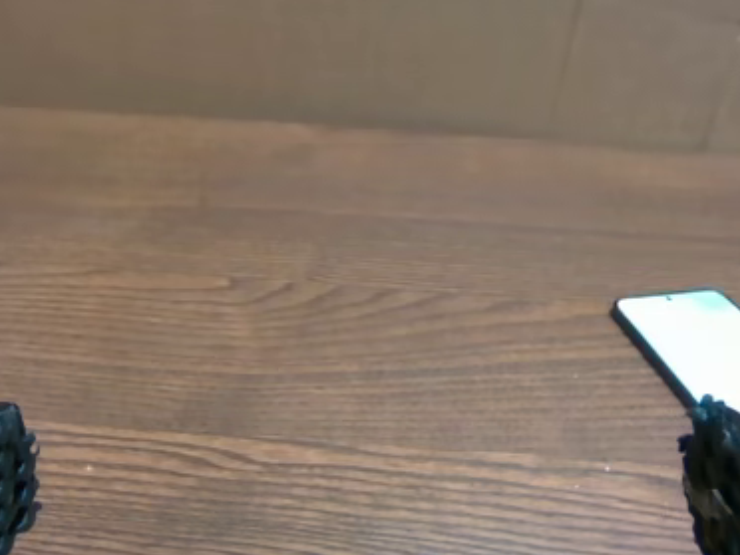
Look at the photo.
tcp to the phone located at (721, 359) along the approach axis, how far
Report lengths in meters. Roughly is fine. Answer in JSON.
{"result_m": 0.21}
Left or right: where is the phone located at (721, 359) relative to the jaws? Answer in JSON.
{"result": "right"}
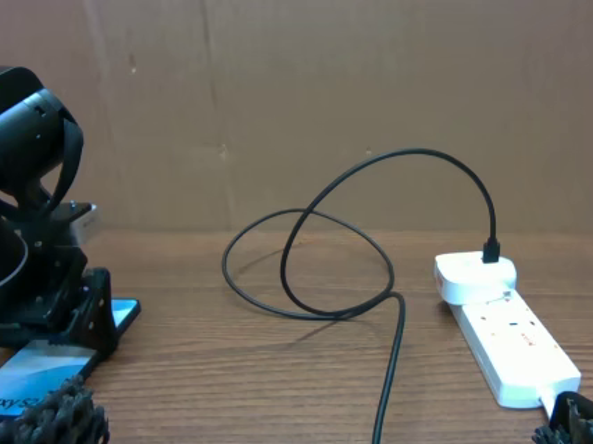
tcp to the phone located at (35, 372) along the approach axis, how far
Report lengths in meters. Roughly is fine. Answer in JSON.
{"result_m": 0.22}
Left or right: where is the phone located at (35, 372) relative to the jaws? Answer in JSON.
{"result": "left"}
